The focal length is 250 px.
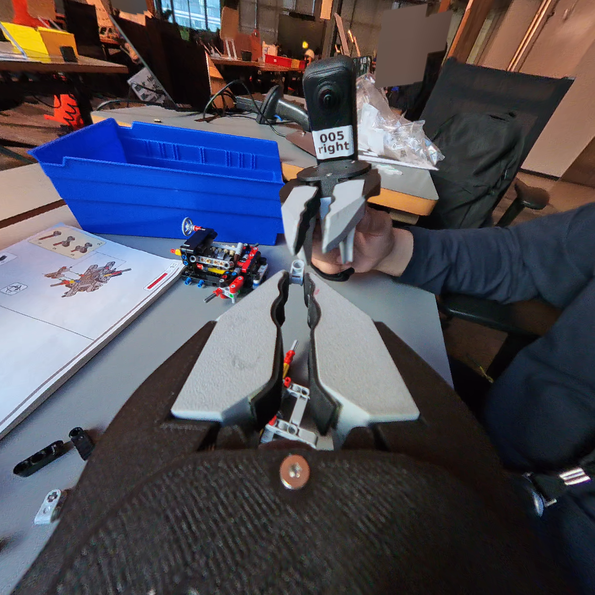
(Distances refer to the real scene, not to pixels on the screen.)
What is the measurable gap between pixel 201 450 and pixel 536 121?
1473 millimetres

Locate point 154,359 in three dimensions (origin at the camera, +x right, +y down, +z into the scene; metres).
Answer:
(-0.131, 0.056, 0.228)

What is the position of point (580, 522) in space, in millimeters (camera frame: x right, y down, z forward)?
(196, 155, 172)

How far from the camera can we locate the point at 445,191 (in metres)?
0.851

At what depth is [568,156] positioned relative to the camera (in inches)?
149.51

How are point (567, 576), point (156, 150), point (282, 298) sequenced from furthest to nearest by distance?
point (156, 150) → point (567, 576) → point (282, 298)

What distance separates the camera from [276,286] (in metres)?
0.116

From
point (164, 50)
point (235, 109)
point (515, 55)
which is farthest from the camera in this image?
point (515, 55)

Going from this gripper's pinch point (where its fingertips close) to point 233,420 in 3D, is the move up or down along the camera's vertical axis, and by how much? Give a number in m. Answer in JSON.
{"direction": "down", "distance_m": 0.047}

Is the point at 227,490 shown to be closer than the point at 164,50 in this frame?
Yes

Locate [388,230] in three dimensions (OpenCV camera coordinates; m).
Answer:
(0.103, -0.076, 0.283)

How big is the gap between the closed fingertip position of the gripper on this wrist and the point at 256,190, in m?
0.215

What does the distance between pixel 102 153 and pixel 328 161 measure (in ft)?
1.204

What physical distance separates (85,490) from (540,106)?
4.963 ft

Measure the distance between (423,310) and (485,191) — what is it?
751 millimetres

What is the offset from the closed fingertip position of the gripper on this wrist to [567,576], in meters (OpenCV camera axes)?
(0.180, 0.201, 0.014)

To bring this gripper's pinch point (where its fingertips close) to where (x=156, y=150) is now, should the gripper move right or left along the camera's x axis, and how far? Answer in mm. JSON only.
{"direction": "left", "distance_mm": 254}

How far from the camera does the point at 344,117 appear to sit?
0.233 meters

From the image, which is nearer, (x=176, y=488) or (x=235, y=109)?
(x=176, y=488)

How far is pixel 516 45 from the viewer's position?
4.183m

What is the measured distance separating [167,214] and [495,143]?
3.390 ft

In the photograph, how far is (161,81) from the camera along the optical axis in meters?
0.621

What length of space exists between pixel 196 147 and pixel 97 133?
0.144m

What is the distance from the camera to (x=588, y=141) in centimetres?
361.8

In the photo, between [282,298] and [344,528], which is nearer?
[344,528]

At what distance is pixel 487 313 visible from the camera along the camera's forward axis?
39.0 cm

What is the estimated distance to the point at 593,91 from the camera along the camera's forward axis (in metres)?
3.358
